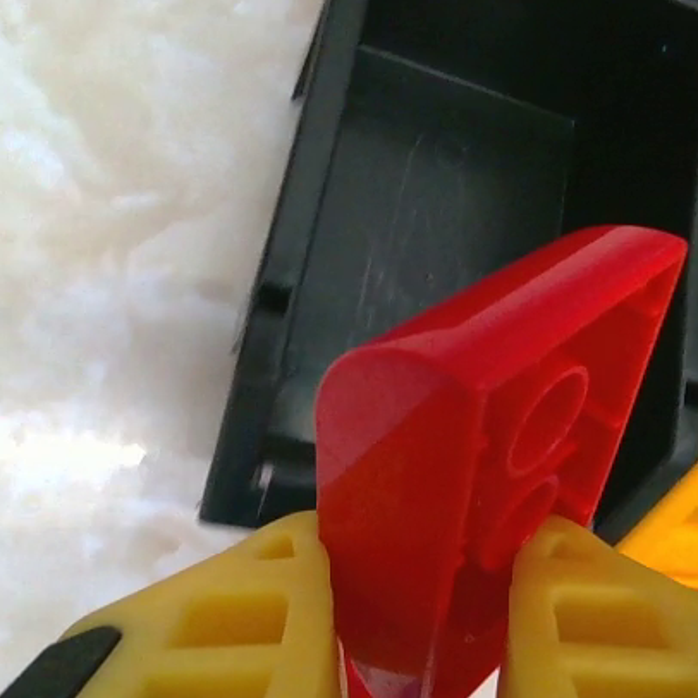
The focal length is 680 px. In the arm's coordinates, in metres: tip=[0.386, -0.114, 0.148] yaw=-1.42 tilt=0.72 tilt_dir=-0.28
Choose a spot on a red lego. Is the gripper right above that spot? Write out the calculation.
Red lego: pixel (463, 434)
Going straight down, the gripper lands at: (300, 501)
Gap right in the image ≈ -0.010 m, after correcting for the viewing angle (in raw pixels, the point is right of the landing spot)
Gap up in the image ≈ 0.017 m
Image right, in the arm's axes = (cos(yaw), sin(yaw)) = (cos(-1.42), sin(-1.42)) = (0.150, -0.989)
Image up, in the arm's axes = (-sin(yaw), cos(yaw)) = (0.989, 0.150)
Move = gap right * image right + gap up * image up = -0.010 * (0.150, -0.989) + 0.017 * (0.989, 0.150) = (0.015, 0.012) m
Goal = tip + move = (0.386, -0.114) + (0.015, 0.012) = (0.401, -0.102) m
Distance to move = sqrt(0.015^2 + 0.012^2) = 0.019 m
Lined up (within 0.02 m)? 0.019 < 0.02, so yes
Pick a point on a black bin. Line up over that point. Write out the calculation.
Black bin: pixel (516, 83)
Going straight down, the gripper lands at: (300, 501)
Gap right in the image ≈ 0.079 m
Gap up in the image ≈ 0.148 m
Image right, in the arm's axes = (cos(yaw), sin(yaw)) = (cos(-1.42), sin(-1.42)) = (0.150, -0.989)
Image up, in the arm's axes = (-sin(yaw), cos(yaw)) = (0.989, 0.150)
Move = gap right * image right + gap up * image up = 0.079 * (0.150, -0.989) + 0.148 * (0.989, 0.150) = (0.158, -0.056) m
Goal = tip + move = (0.386, -0.114) + (0.158, -0.056) = (0.544, -0.170) m
Distance to move = sqrt(0.158^2 + (-0.056)^2) = 0.168 m
Lined up before the move (within 0.02 m)? 0.168 >= 0.02, so no
